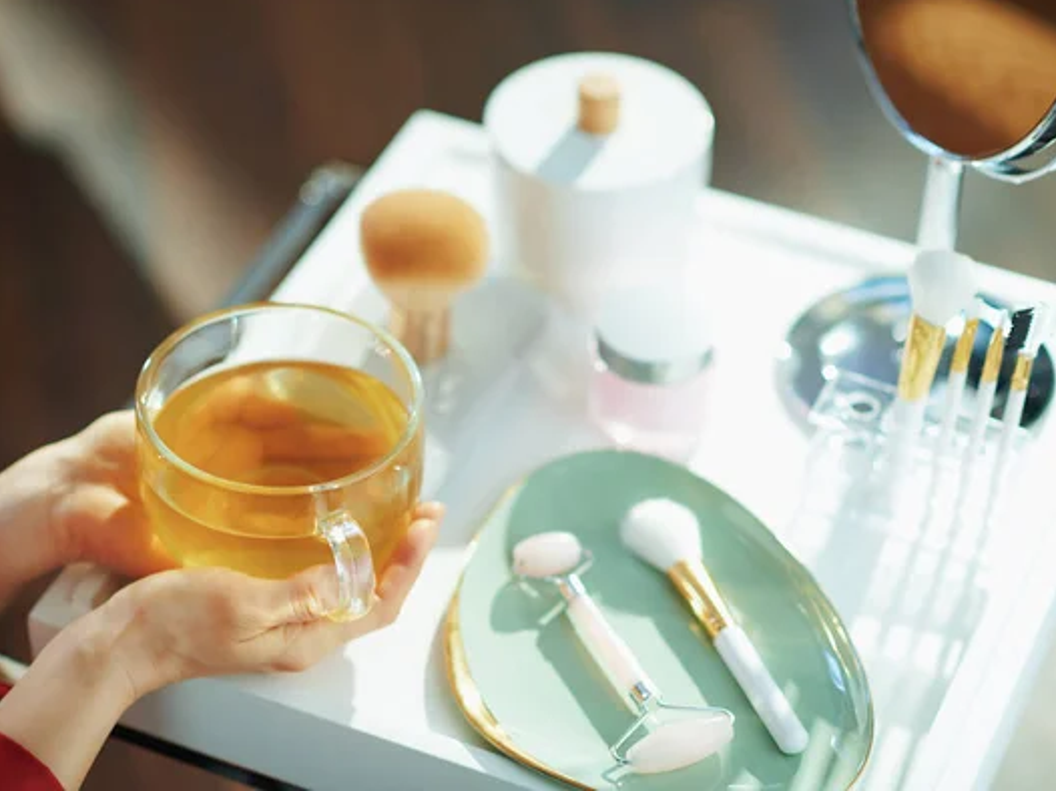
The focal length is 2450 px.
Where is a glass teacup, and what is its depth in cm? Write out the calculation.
Position in the image: (282, 444)
Endpoints: (145, 368), (410, 512)
Size in pixels = sqrt((410 - 145)**2 + (512 - 368)**2) = 302 px
Real size ~ 12.1 cm
Distance from the camera = focal length * real size / size in pixels = 2450 * 12.1 / 302 = 98.2 cm
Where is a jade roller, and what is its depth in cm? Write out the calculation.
Position in the image: (623, 667)
Endpoints: (531, 537), (691, 763)
Size in pixels = sqrt((691 - 531)**2 + (763 - 537)**2) = 277 px
Real size ~ 10.7 cm
Distance from the camera = focal length * real size / size in pixels = 2450 * 10.7 / 277 = 94.6 cm
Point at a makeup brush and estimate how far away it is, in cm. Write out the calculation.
Position in the image: (709, 607)
Endpoints: (641, 502), (800, 751)
Size in pixels = sqrt((800 - 641)**2 + (751 - 502)**2) = 295 px
Real size ~ 11.9 cm
Distance from the camera = focal length * real size / size in pixels = 2450 * 11.9 / 295 = 98.8 cm
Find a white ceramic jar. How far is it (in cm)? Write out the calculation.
Position in the image: (597, 171)
Endpoints: (577, 312), (613, 55)
Size in pixels = sqrt((613 - 577)**2 + (312 - 55)**2) = 260 px
Real size ~ 11.9 cm
Distance from the camera = focal length * real size / size in pixels = 2450 * 11.9 / 260 = 112.1 cm
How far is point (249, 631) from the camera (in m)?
0.933
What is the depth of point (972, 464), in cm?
103.8
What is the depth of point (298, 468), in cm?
98.3
